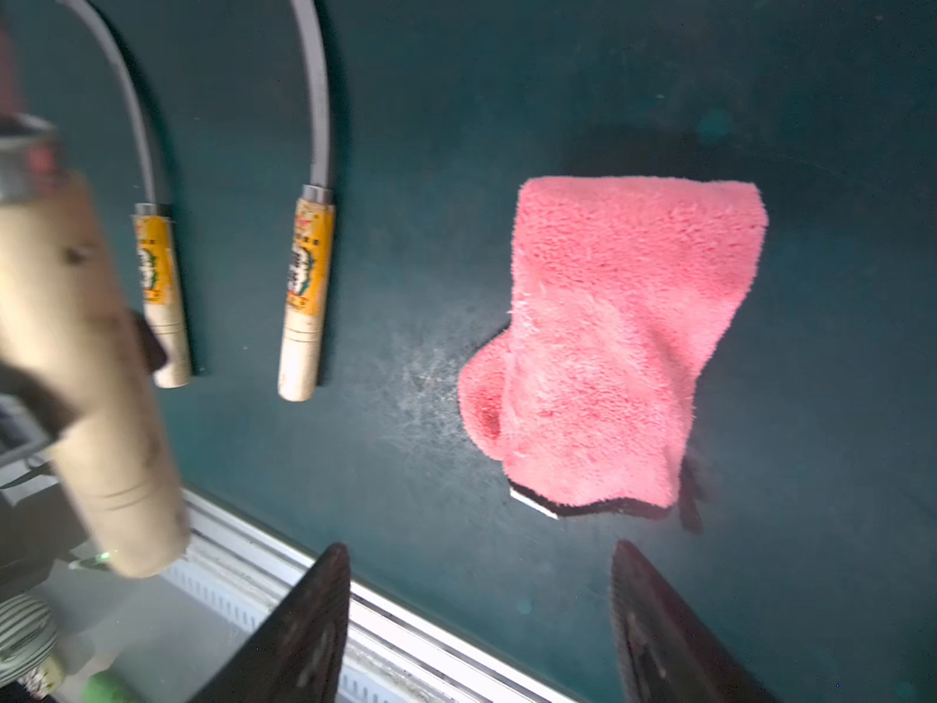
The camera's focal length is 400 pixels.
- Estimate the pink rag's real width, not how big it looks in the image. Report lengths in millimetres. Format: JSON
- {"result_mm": 78}
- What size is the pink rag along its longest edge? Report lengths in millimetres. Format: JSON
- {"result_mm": 142}
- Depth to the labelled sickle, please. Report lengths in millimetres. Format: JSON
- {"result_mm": 247}
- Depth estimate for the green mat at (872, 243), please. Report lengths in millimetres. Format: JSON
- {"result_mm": 164}
